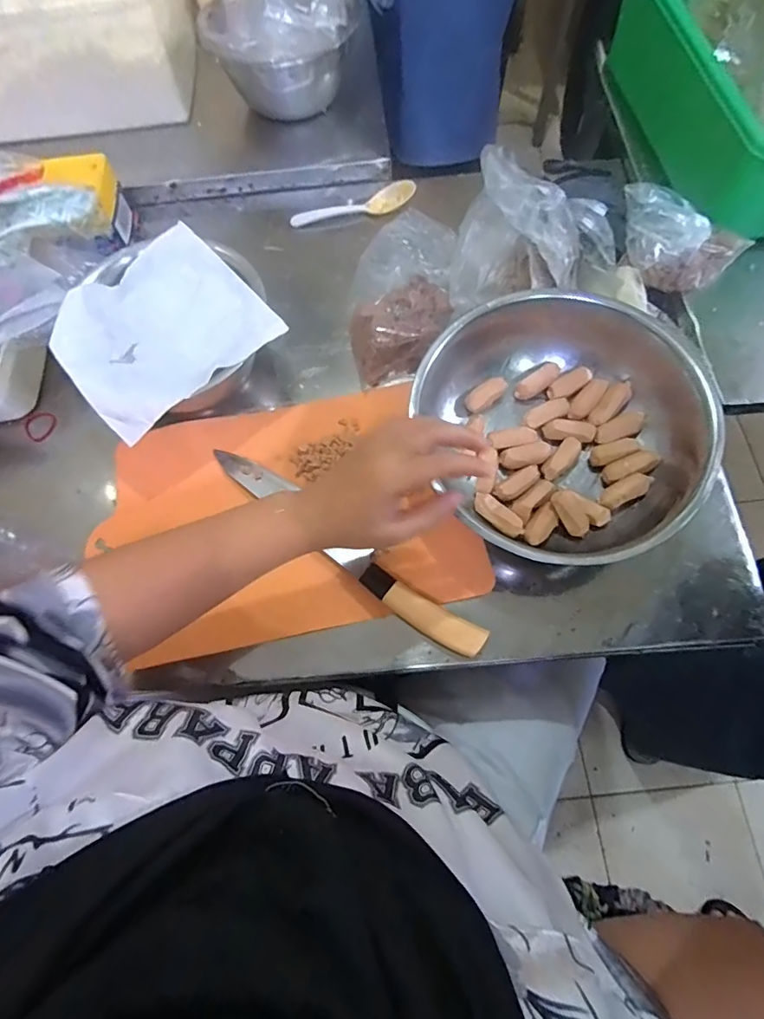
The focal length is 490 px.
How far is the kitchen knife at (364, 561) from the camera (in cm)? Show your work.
Edges: (214, 451), (481, 653)
True size parallel to the image plane ~ 31.9 cm
Size in the image = sqrt((481 - 214)**2 + (653 - 451)**2) = 335 px
Distance from the camera = focal length * true size / size in the image = 490 * 31.9 / 335 = 46.7 cm
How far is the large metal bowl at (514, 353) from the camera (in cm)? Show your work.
Edges: (409, 415), (723, 415)
True size parallel to the image plane ~ 29.7 cm
Size in the image = 723 - 409 = 314 px
Distance from the camera = focal length * true size / size in the image = 490 * 29.7 / 314 = 46.3 cm
